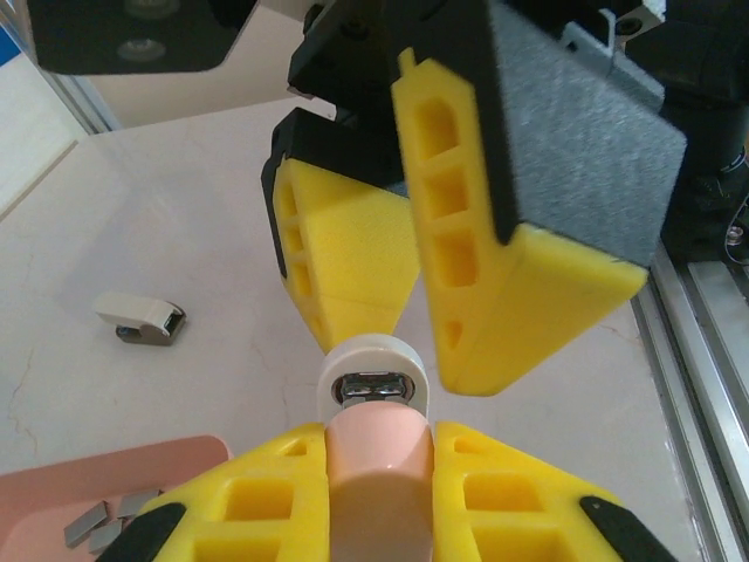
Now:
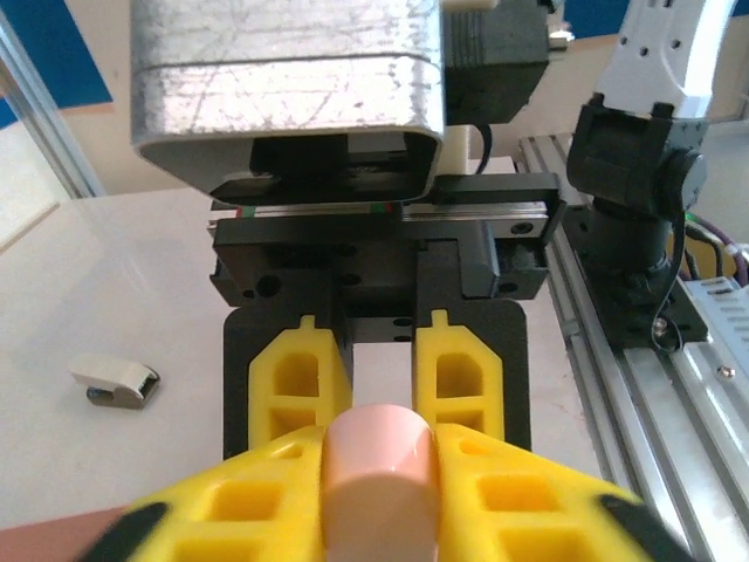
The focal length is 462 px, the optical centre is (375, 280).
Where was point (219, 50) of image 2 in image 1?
out of view
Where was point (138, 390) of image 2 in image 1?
[164, 327]
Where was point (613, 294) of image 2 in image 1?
[676, 202]
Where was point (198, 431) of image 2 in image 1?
[227, 365]
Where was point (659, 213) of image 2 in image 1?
[742, 99]
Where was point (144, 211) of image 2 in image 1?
[160, 142]
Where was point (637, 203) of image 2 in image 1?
[715, 87]
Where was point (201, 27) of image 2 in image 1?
out of view
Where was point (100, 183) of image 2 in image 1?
[114, 116]
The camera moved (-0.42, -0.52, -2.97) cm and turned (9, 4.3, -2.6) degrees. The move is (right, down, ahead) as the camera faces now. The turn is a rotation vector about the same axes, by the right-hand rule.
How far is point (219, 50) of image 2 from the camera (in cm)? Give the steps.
Same point in image 1: out of view, so can't triangulate
Depth ≈ 6.1 cm
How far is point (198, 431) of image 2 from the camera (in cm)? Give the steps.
Same point in image 1: (227, 365)
Lens distortion: small
Corrected for the turn = (227, 365) rotated by (-9, -4.3, 2.6) degrees = (175, 438)
Disparity in x = 175 - 198 = -23 px
Pixels from centre = 175 - 375 = -200 px
Depth = (focal length · move right - pixels from centre · move ahead) / disparity = (462 · (-0.42) - (-200) · (-2.97)) / (-23) = (-194.04 - 594) / (-23) = -788.04 / (-23) = 34.3 cm
